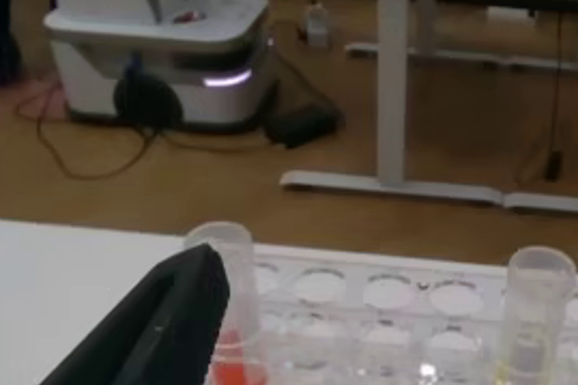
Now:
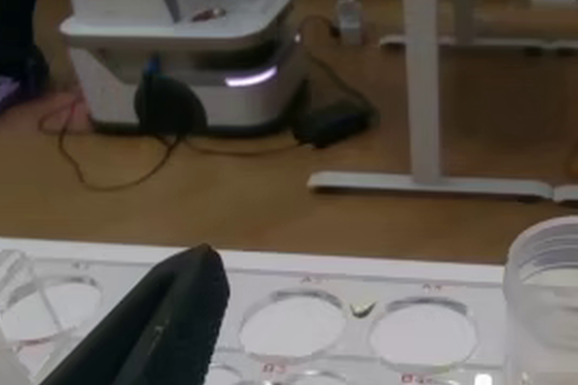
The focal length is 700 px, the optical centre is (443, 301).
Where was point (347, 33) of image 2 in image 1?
[313, 37]
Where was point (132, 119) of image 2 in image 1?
[110, 111]
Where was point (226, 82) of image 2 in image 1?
[204, 82]
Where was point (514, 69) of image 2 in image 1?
[470, 82]
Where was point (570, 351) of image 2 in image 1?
[530, 300]
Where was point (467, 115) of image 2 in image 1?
[426, 123]
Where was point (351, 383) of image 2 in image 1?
[416, 321]
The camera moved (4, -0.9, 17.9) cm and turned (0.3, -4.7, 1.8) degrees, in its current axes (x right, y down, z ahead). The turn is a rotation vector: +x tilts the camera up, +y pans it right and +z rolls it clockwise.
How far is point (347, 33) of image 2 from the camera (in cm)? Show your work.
Match in image 1: (313, 37)
Lens distortion: small
Without the rotation = (313, 37) rotated by (-0.3, 4.7, -1.8) degrees = (364, 48)
Shift in x = 364 - 347 = 17 px
Pixels from centre = 364 - 443 = -79 px
Depth = (focal length * move right - pixels from centre * move ahead) / shift = (700 * 4 - (-79) * 17.9) / 17 = (2800 - (-1414.1)) / 17 = 4214.1 / 17 = 247.9 cm
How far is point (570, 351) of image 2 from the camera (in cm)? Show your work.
Match in image 1: (530, 300)
Lens distortion: small
Without the rotation = (530, 300) rotated by (-0.3, 4.7, -1.8) degrees = (589, 300)
Shift in y = 300 - 351 = -51 px
Pixels from centre = 300 - 301 = -1 px
Depth = (focal length * move down - pixels from centre * move ahead) / shift = (700 * (-0.9) - (-1) * 17.9) / (-51) = (-630 - (-17.9)) / (-51) = -612.1 / (-51) = 12.0 cm
